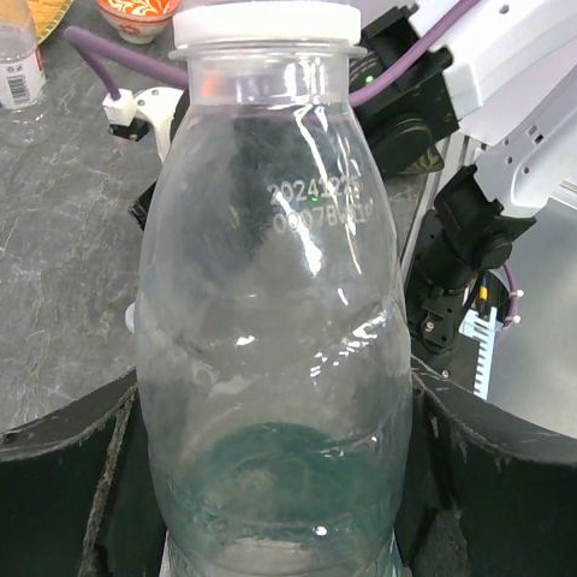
Input: In this wrist-cam shot, is the cap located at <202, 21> on the left or the right side of the fingers?
Output: left
Input: How far off is the bottle located at <272, 335> from the hand's fingertips?
Output: 2.9 inches
